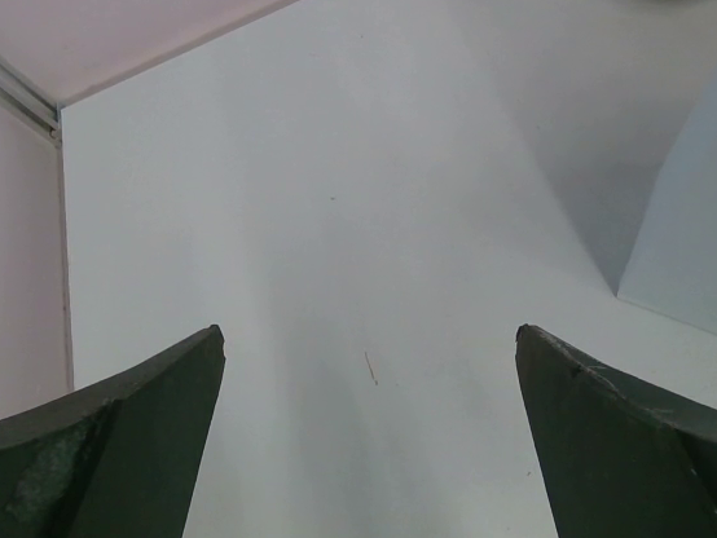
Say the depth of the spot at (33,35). Approximately 0.511 meters
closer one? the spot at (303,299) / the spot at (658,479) The spot at (658,479)
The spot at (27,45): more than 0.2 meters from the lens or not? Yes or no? Yes
